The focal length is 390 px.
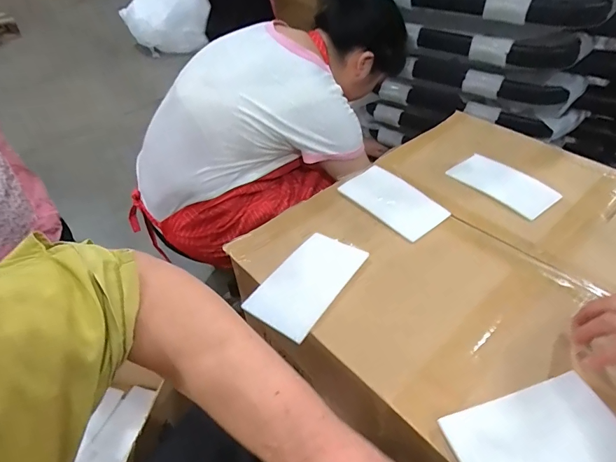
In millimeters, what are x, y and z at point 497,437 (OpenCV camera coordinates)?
(153, 167, 316)

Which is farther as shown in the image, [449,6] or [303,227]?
[449,6]

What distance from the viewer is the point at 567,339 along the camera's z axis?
390 mm

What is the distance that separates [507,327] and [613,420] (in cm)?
10.8

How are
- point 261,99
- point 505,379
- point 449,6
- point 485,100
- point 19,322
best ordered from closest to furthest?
point 19,322
point 505,379
point 261,99
point 449,6
point 485,100

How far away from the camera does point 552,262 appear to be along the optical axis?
0.475 metres

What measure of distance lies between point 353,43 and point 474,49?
0.278 m

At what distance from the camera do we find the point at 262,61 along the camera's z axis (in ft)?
2.449

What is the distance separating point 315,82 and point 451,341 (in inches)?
21.32

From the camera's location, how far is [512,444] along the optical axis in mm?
312

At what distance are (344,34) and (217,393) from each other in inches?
29.50

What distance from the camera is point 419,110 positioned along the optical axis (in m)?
1.119

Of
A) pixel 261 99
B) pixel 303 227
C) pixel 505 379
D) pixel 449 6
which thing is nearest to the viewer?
pixel 505 379

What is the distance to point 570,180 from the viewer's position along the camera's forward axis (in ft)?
1.915

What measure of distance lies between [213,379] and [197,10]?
7.624ft

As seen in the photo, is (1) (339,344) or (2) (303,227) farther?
(2) (303,227)

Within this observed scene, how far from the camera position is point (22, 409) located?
191 millimetres

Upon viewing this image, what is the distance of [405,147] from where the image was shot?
26.13 inches

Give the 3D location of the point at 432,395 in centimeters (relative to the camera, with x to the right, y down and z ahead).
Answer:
(11.2, 14.8, 35.1)

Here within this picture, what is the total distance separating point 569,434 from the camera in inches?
12.49

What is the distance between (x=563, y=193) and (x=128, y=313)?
582mm

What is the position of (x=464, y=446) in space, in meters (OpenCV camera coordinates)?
(0.124, 0.171, 0.310)

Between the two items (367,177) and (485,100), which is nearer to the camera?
(367,177)
